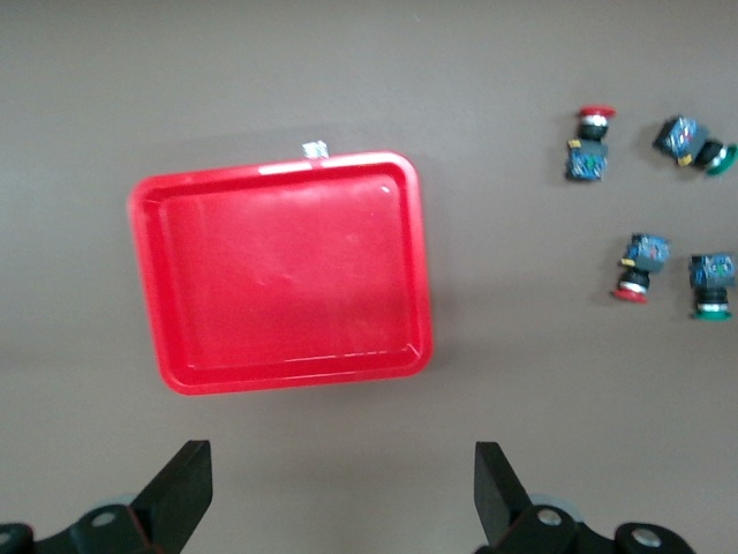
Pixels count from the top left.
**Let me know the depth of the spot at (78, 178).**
53.3 centimetres.

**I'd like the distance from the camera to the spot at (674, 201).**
52.9 centimetres.

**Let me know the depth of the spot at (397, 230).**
53.7 centimetres.

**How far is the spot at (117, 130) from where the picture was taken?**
52.3 centimetres.

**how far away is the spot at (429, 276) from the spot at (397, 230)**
6.9 centimetres.

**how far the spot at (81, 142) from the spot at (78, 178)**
4.2 centimetres.

